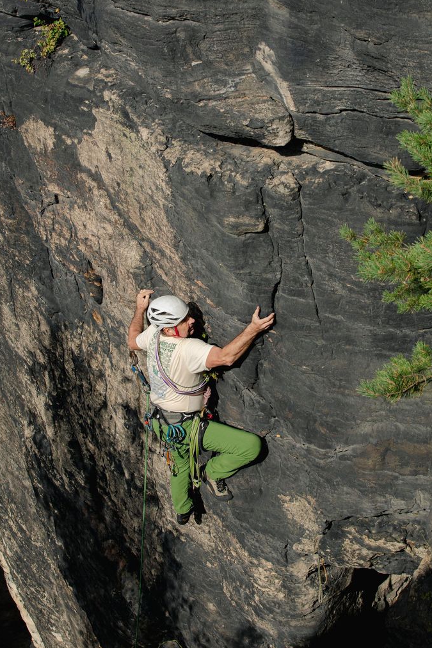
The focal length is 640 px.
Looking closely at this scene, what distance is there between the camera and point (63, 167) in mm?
6834

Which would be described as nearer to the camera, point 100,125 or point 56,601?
point 100,125

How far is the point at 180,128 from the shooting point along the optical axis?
17.9 feet

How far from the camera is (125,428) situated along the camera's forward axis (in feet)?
25.7

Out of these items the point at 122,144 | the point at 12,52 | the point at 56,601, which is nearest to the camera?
the point at 122,144

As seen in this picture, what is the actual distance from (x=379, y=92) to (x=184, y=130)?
5.65 ft

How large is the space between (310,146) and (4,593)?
1382 cm

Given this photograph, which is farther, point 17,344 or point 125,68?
point 17,344

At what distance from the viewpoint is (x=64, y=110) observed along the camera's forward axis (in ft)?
21.0

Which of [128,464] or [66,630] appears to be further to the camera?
[66,630]

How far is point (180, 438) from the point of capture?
6652 mm

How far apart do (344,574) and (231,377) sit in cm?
265

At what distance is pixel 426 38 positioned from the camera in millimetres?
4176

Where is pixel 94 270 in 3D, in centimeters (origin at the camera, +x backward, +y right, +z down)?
(-725, -139, -61)

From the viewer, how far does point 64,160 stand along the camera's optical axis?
6763 mm

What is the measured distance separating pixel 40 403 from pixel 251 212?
511 cm

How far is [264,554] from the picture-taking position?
691 centimetres

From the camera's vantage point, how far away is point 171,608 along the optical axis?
8.47 metres

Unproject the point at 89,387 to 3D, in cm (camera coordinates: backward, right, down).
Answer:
(-810, -162, 81)

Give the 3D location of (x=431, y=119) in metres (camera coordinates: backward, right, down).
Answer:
(-3.53, 1.19, -1.13)

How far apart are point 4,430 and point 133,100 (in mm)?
6542

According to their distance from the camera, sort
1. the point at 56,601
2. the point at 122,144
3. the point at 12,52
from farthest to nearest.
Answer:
the point at 56,601, the point at 12,52, the point at 122,144

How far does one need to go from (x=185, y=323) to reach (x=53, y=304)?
8.94 feet
